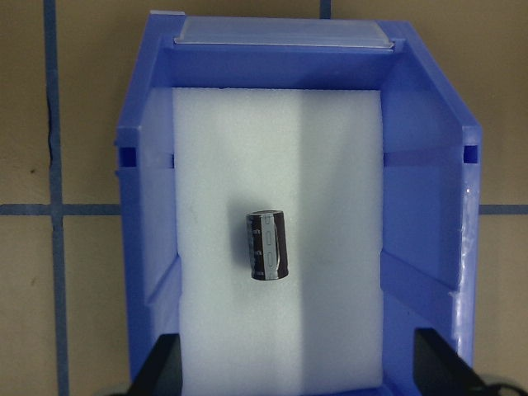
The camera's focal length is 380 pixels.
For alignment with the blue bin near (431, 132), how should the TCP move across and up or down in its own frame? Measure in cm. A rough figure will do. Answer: Go 11 cm right and 9 cm up.
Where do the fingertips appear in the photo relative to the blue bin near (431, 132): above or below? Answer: In the photo, the fingertips are below the blue bin near (431, 132).
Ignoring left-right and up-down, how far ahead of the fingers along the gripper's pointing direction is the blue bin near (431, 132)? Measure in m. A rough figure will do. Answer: Looks like 0.12 m.
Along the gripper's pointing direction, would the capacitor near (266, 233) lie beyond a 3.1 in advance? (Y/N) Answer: Y.
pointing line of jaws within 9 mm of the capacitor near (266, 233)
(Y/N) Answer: N.
